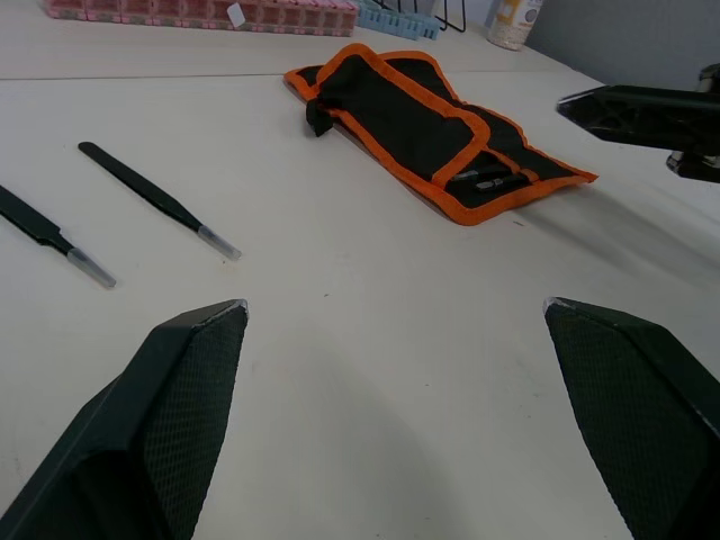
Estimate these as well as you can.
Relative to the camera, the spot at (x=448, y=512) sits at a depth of 12.0 cm.
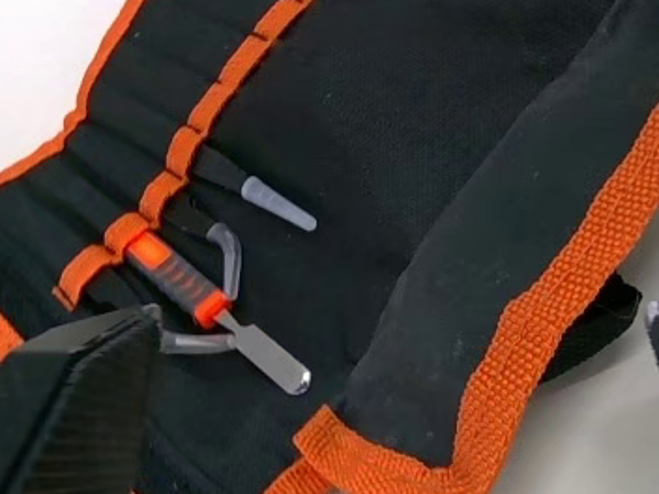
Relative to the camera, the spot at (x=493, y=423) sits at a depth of 12.3 cm.
